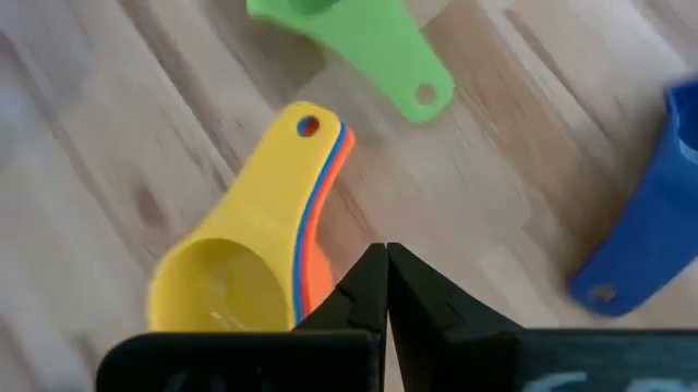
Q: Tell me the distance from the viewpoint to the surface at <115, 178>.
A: 245mm
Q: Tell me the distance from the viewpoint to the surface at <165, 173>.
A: 235mm
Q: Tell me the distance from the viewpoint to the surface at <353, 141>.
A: 206mm
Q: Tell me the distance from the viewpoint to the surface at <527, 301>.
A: 186mm
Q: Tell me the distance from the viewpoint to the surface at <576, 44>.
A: 178mm
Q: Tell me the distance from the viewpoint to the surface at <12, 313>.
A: 268mm
